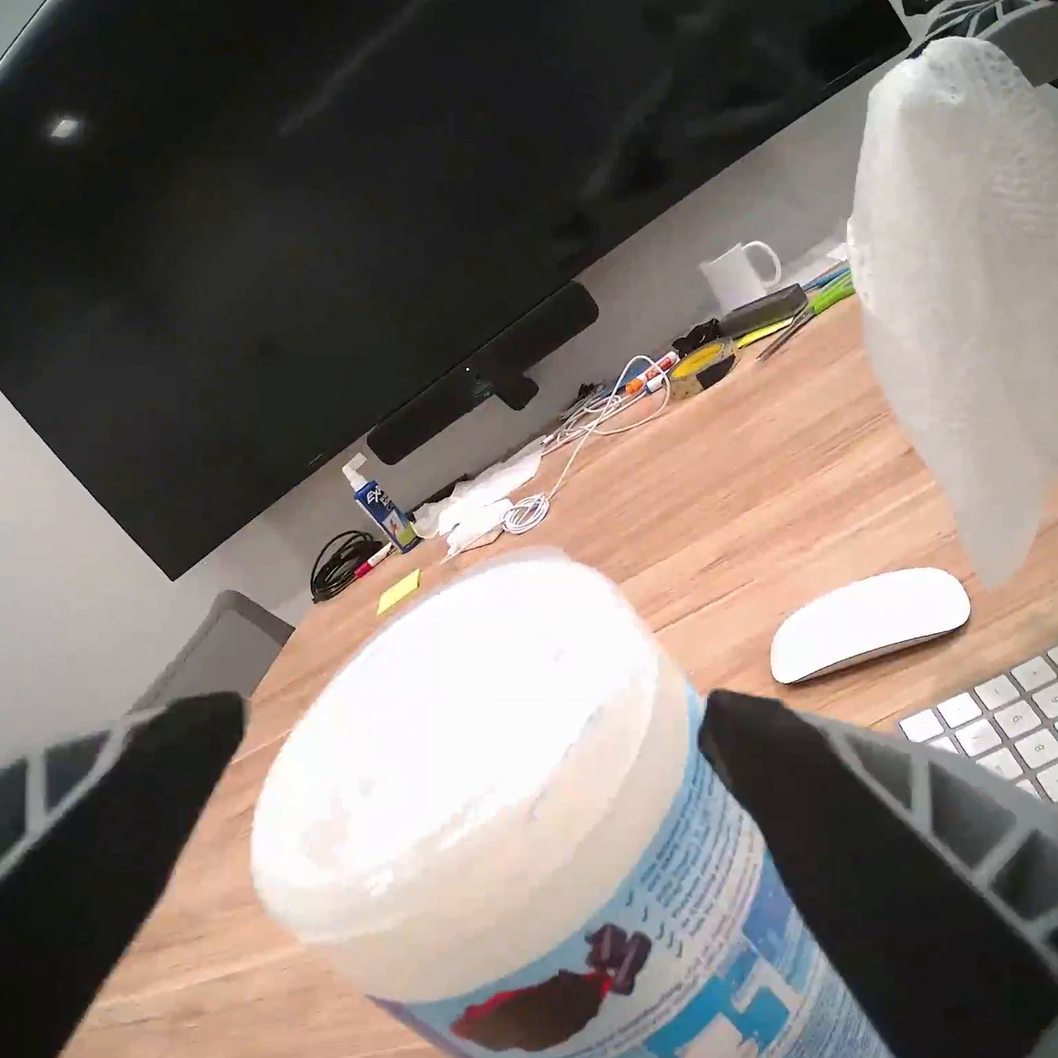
Question: Laying a cloth over one half of the frame, left or right, which half leaves the white mouse uncovered?
Answer: left

Question: Suppose the picture is rotated 270 degrees clockwise. Is the wipe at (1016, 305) then in the bottom or top half?
Answer: top

Question: A puck slides from the wipe horizontally toward the right border of the image. Will it go over the image's central vertical line?
Answer: no

Question: If this photo were converted to a disparity image with closer points shown lighter, which would be darker, the white mouse or the wipe?
Answer: the white mouse

Question: Suppose the lens is sharp at the distance of the wipe. Is the white mouse blurry from being behind the focus or in front of the focus?
Answer: behind the focus

Question: To centre the white mouse in the photo, should the camera be panned left or right?
Answer: right

